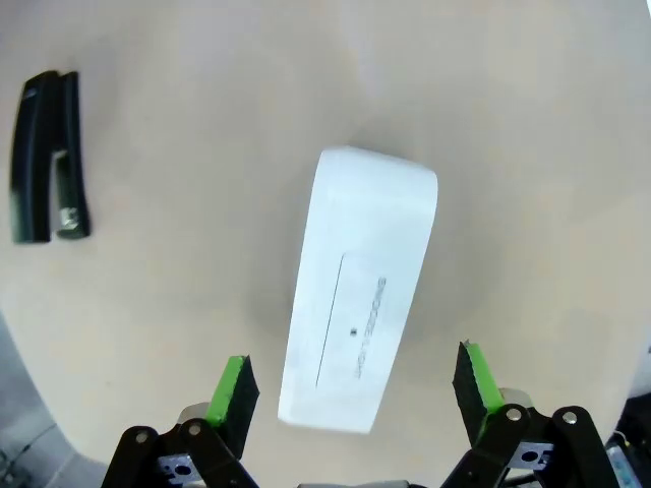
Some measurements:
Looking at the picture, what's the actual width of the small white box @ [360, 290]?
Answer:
4.6cm.
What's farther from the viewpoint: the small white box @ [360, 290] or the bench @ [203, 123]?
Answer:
The bench.
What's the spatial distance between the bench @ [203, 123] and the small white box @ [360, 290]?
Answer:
14.0cm.
